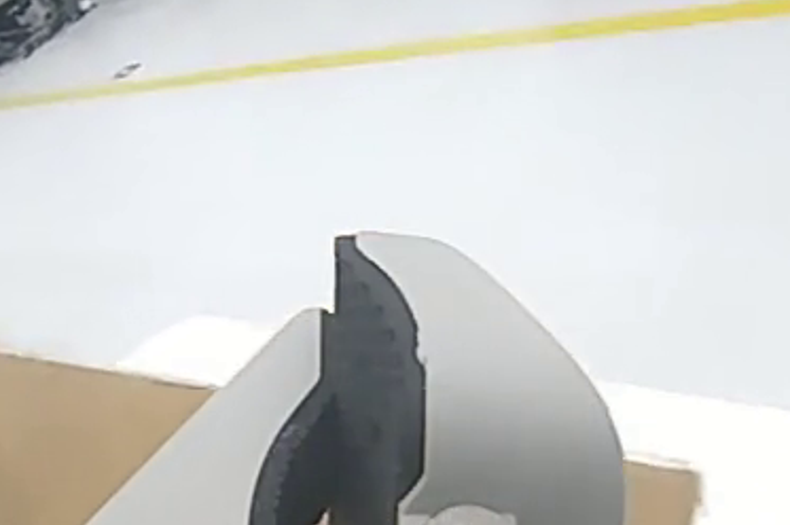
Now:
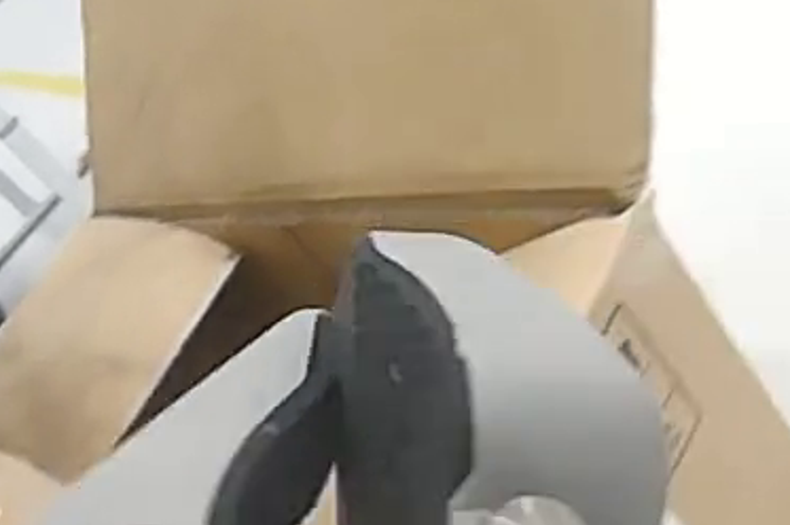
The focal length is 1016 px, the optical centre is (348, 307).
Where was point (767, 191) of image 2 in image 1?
out of view
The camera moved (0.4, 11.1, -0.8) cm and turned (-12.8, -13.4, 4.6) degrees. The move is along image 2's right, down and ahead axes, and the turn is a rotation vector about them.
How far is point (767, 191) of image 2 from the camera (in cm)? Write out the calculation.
Same point in image 1: out of view, so can't triangulate
Estimated depth ≈ 42.6 cm
